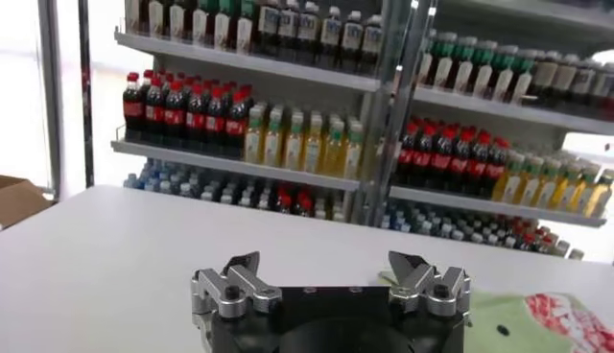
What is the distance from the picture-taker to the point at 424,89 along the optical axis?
106.5 cm

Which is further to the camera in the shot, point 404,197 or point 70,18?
point 70,18

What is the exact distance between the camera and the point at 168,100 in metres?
1.07

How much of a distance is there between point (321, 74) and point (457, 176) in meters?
0.63

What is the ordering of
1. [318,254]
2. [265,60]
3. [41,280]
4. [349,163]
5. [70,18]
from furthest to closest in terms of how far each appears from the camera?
[70,18] > [349,163] > [265,60] > [318,254] > [41,280]

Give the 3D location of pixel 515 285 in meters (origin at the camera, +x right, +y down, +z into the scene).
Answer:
(0.356, 0.183, 0.539)

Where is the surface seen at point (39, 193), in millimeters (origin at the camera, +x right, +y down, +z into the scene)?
(-1548, 79, 1786)

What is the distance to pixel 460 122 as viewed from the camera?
144.6cm

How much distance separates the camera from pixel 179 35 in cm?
104.4

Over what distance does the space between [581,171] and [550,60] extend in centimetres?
43.5

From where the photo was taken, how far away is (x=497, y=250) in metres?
0.65

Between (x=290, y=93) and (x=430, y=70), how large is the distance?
585 mm

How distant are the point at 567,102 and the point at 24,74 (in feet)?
8.31

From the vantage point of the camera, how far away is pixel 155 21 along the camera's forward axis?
1.03 meters

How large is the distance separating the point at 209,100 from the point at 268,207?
440 mm

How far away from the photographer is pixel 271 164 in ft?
3.76

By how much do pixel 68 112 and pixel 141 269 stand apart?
1778 millimetres

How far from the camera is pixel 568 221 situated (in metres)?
1.22

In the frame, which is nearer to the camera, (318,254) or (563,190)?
(318,254)

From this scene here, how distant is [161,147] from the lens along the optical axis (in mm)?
1115

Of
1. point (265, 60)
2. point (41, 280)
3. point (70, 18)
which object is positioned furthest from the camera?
point (70, 18)

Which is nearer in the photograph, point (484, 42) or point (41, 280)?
point (41, 280)

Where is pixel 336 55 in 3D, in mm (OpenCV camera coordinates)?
(92, -430, 1090)
